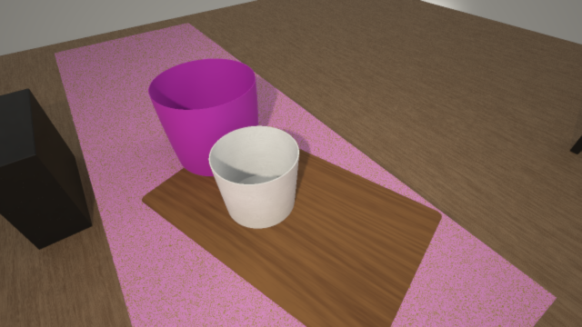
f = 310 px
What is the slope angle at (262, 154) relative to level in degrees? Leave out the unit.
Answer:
85
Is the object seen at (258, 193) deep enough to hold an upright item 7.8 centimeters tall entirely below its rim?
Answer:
Yes.
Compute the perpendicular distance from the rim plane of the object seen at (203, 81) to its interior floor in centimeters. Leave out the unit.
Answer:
20.5
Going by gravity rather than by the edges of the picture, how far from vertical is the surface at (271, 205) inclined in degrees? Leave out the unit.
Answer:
5
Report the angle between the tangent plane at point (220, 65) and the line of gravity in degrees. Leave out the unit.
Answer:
1
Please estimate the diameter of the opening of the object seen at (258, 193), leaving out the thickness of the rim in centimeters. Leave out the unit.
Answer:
18.0
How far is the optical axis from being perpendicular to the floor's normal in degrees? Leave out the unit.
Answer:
43
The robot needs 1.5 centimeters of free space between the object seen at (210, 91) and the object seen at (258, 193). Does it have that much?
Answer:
Yes.
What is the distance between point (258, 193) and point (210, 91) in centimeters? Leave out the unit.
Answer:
44.2
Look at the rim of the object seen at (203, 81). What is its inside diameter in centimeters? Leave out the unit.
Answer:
25.0
